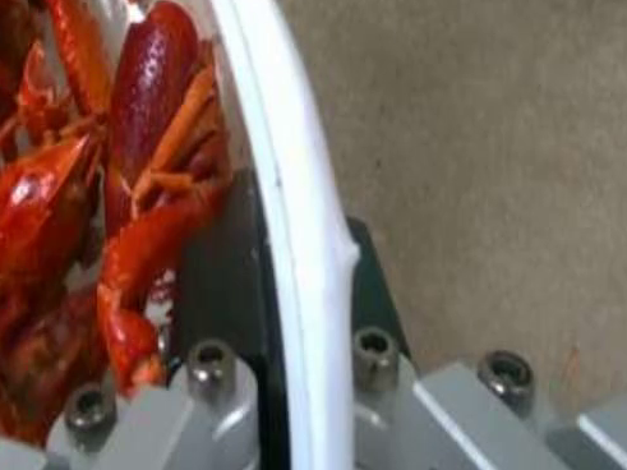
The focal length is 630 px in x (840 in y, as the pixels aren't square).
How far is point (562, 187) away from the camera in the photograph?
675 millimetres

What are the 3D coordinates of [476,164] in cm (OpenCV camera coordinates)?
(16.8, -5.7, 69.0)

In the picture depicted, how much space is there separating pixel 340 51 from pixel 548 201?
24.1 centimetres

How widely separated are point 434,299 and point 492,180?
11.2 cm

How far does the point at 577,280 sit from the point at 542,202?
6.6 centimetres

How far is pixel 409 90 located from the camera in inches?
27.36

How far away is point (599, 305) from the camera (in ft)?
2.231

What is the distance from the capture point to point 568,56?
66.2 centimetres

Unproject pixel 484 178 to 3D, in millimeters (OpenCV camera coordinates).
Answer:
(175, -46, 690)

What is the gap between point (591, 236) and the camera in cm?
67.5

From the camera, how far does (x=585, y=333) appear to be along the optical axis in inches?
27.00

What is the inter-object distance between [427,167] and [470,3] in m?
0.136

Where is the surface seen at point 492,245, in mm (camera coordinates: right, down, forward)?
(183, 7, 695)

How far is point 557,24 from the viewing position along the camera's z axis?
2.168ft

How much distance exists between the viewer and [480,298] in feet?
2.306

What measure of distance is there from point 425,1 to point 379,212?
0.177 meters

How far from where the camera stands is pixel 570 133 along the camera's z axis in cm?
66.9
